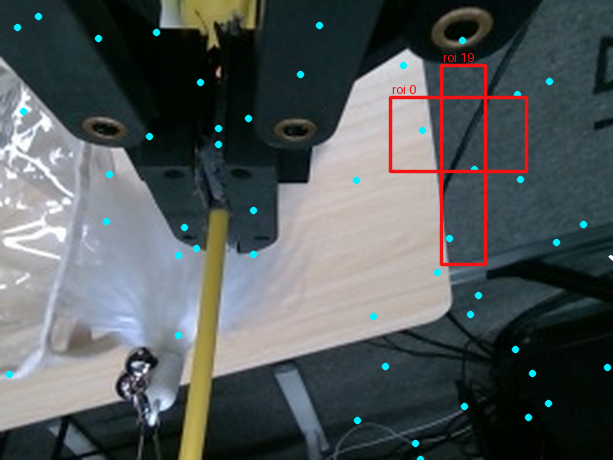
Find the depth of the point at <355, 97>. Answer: 34.2cm.
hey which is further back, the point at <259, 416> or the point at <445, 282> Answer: The point at <259, 416>.
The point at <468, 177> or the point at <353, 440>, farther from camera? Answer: The point at <353, 440>.
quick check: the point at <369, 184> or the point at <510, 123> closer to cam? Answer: The point at <369, 184>.
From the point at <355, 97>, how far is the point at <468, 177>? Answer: 92.1cm.
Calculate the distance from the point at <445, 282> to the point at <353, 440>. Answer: 162.2cm.
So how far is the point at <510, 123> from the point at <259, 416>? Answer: 122.5cm.
